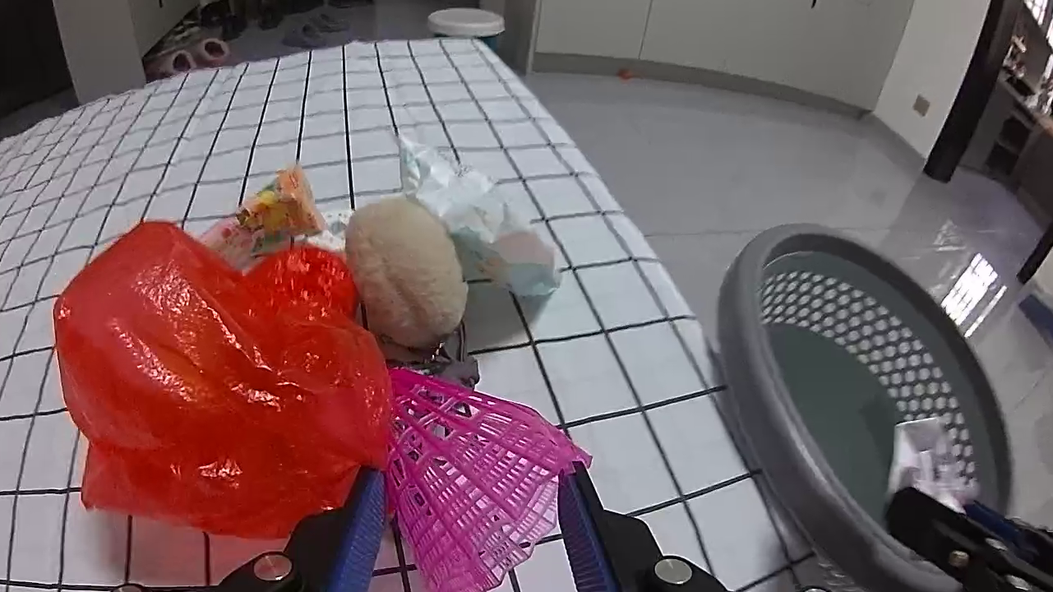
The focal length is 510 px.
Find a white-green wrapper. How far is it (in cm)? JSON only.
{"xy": [481, 215], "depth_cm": 21.7}
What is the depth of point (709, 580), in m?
0.070
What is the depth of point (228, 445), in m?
0.117
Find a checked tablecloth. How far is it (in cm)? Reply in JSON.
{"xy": [144, 142], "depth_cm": 37.0}
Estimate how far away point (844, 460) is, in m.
0.360
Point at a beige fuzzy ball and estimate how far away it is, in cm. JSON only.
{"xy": [404, 272], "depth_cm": 19.4}
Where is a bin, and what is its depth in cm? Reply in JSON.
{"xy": [761, 322], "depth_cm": 22.2}
